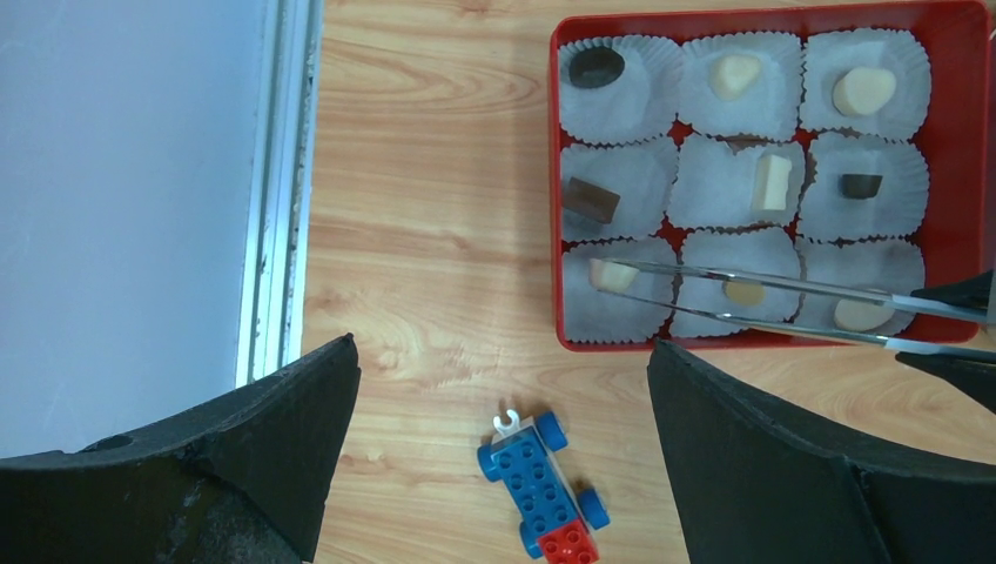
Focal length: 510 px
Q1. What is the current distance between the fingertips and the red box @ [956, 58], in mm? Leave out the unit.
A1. 353

